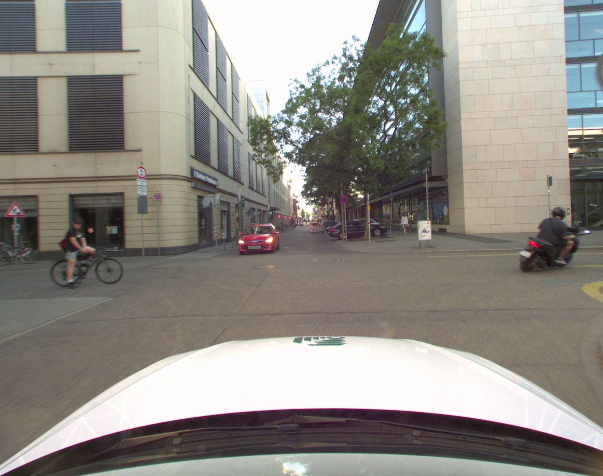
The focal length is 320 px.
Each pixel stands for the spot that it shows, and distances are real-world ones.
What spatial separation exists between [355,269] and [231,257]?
7408 millimetres

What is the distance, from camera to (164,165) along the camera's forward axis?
56.2 ft

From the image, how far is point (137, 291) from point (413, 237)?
16899 mm

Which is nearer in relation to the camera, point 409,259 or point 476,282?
point 476,282

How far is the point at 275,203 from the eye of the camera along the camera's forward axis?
64341 mm

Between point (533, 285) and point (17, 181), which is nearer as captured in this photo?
point (533, 285)

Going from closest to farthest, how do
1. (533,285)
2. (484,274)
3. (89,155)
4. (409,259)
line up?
(533,285) → (484,274) → (409,259) → (89,155)

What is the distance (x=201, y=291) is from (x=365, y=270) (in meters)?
4.30

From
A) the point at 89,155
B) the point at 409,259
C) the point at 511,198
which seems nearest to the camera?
the point at 409,259

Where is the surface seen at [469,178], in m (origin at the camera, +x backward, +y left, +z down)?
(-20.15, -11.16, -3.86)

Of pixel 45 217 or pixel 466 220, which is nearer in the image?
pixel 45 217

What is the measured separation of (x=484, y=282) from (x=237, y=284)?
5576mm

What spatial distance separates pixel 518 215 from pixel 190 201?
20.6 metres

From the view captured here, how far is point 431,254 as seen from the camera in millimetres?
12599

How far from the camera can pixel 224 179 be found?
26.0 meters

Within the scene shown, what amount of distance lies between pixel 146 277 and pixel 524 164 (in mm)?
22419

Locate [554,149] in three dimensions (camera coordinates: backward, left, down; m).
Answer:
(-19.42, -16.43, -5.67)

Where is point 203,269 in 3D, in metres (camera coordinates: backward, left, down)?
(-10.12, 3.03, 0.96)

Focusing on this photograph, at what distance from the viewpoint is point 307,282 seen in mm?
7592

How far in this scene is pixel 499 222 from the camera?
2011 cm

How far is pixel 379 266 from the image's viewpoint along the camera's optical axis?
9323mm

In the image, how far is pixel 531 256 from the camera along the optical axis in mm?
7443

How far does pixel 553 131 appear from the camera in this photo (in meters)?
19.3
